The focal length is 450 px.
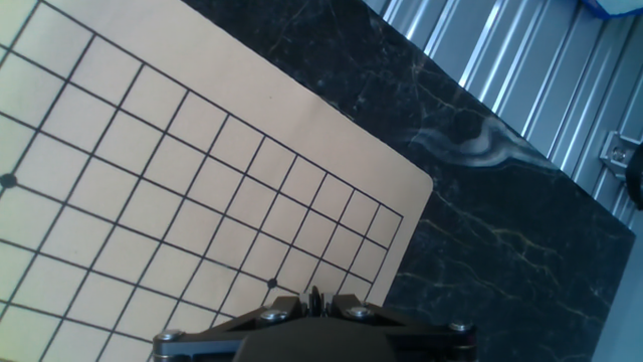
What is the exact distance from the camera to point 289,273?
0.26 m

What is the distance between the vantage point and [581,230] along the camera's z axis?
41.6cm

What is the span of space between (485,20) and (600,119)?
171 millimetres

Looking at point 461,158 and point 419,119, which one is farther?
point 461,158

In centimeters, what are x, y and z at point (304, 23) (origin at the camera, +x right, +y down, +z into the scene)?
(-1.1, -8.3, 24.7)

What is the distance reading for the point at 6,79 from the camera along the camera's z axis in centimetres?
18.2

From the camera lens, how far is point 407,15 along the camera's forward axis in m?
0.28

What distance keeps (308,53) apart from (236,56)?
4.2cm

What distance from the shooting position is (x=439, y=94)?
304mm

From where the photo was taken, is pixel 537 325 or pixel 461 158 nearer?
pixel 461 158

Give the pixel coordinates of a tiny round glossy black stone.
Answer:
(313,298)

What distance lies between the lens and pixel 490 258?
13.93 inches

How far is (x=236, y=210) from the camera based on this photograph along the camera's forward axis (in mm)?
240

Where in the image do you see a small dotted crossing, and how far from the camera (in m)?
(271, 284), 0.256 m

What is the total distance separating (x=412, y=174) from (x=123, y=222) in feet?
0.58

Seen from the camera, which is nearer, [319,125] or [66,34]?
[66,34]

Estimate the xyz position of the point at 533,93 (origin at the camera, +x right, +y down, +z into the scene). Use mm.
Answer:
(163, -65, 356)

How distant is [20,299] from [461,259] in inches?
10.70

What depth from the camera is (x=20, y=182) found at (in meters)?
0.19
